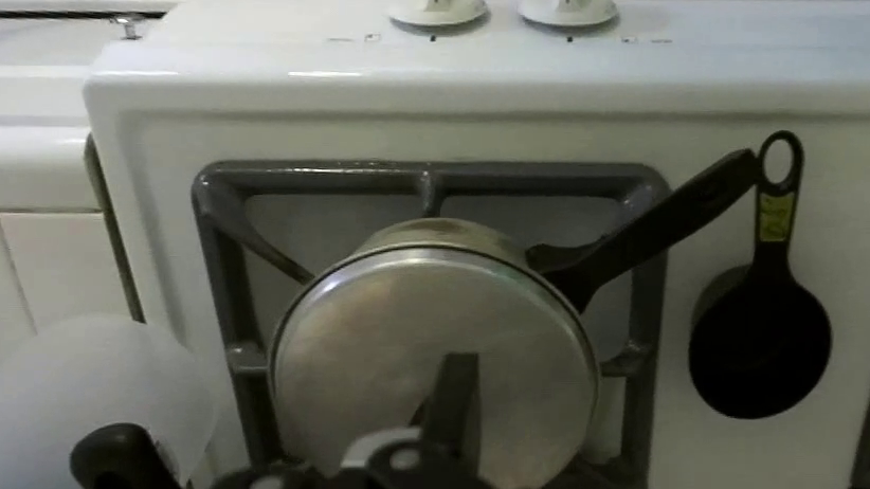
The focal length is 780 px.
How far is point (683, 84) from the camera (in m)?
0.392
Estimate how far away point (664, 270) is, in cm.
44.3
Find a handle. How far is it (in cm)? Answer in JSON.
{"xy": [121, 471], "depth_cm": 33.2}
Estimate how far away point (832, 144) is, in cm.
40.8
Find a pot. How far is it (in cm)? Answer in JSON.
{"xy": [440, 291], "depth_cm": 34.9}
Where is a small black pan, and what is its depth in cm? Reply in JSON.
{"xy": [760, 344], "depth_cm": 42.5}
